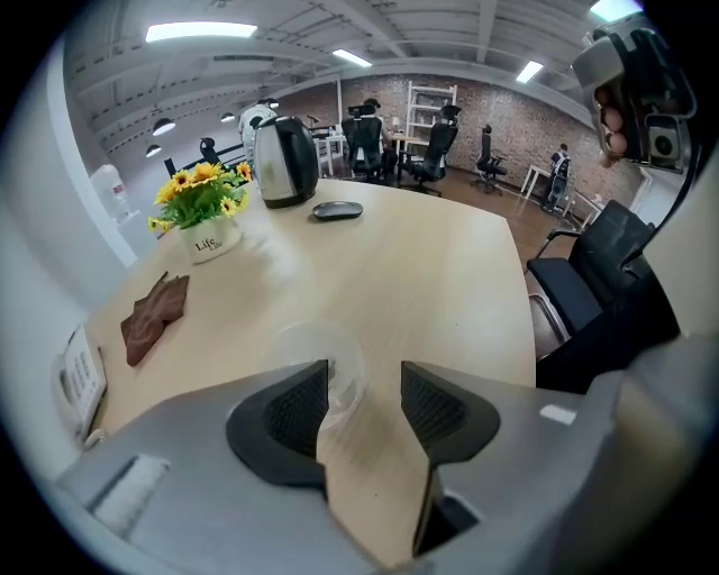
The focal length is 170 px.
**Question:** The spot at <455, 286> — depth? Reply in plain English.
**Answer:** Approximately 21.7 cm.

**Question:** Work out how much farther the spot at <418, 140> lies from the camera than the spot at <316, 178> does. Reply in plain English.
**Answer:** It's 287.5 cm deeper.

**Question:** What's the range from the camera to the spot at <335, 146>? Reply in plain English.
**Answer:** 347.5 cm, roughly.

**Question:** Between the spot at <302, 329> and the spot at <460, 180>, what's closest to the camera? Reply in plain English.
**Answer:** Going with the spot at <302, 329>.

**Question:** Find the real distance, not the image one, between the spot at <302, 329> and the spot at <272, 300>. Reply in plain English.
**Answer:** The distance is about 6.5 cm.

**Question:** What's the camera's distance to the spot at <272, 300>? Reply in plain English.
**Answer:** The camera is 20.7 cm from the spot at <272, 300>.

